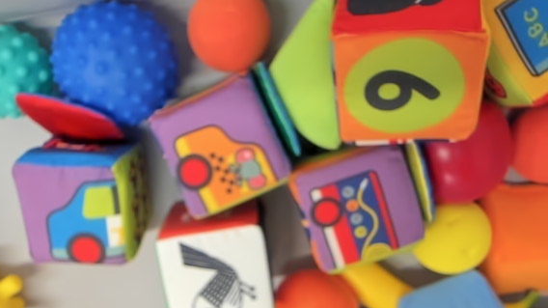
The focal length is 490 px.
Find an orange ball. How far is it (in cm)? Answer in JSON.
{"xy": [230, 22], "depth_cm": 33.2}
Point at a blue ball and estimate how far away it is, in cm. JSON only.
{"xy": [114, 58], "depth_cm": 31.4}
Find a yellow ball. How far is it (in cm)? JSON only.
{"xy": [454, 246], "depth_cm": 36.9}
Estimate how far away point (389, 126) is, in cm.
30.1
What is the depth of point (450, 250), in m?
0.370
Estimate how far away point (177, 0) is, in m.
0.371
